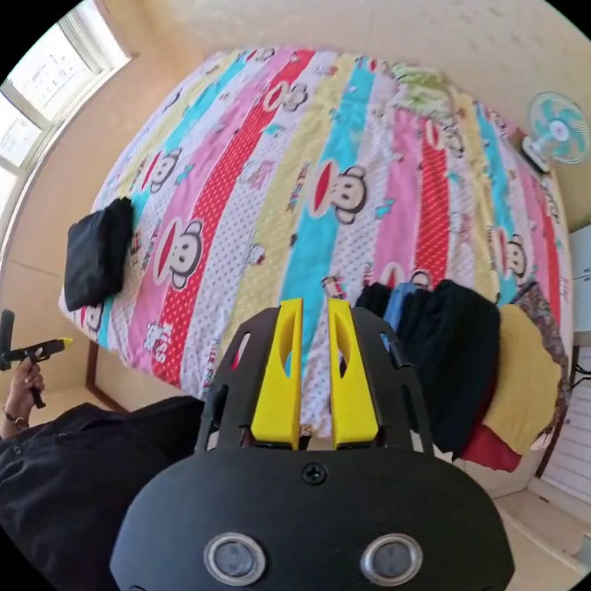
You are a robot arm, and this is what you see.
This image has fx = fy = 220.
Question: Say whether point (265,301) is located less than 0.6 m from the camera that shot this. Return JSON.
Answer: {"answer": true}

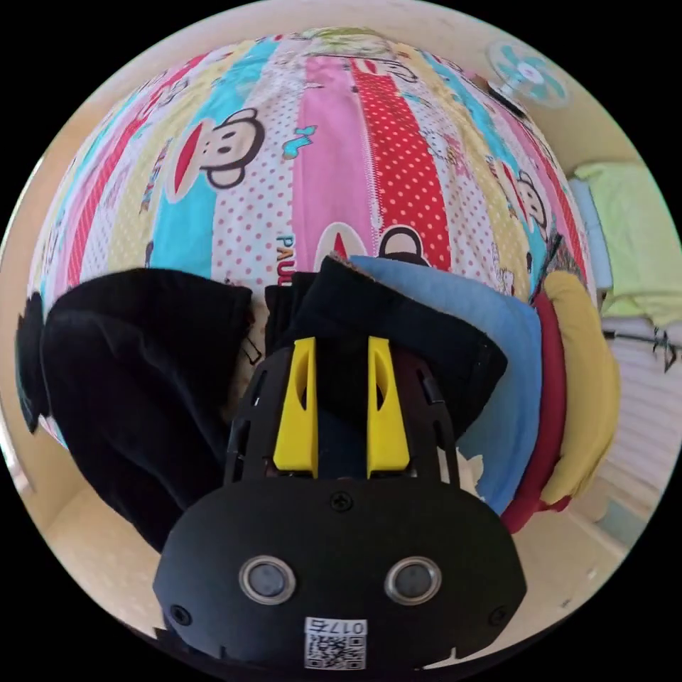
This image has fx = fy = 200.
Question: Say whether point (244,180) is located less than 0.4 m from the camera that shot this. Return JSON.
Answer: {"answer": true}

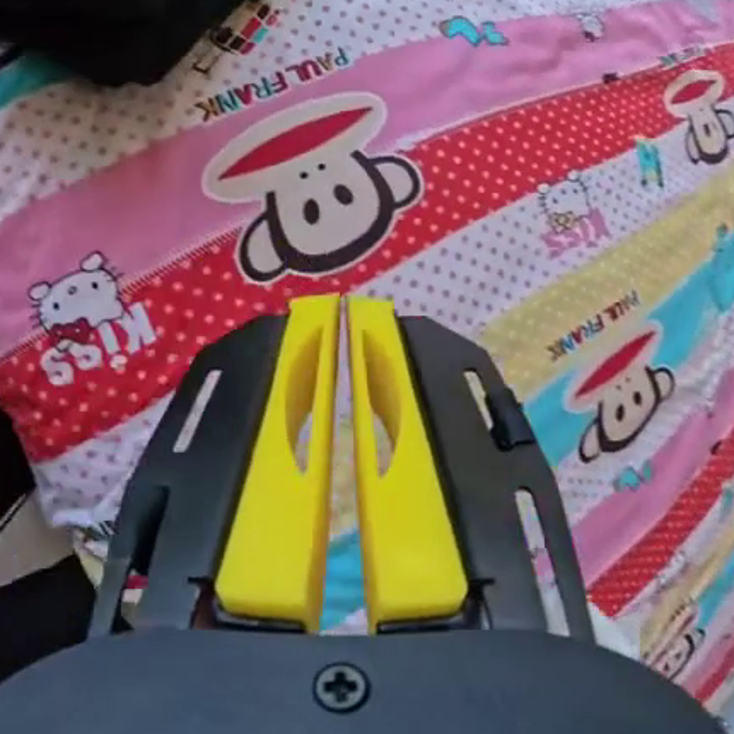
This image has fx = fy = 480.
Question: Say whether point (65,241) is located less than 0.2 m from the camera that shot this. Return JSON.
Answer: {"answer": false}

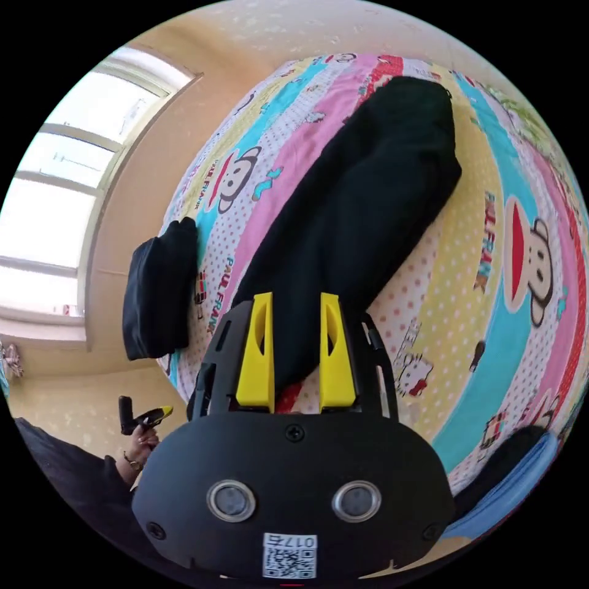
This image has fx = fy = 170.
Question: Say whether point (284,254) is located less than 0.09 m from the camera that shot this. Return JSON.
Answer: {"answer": false}

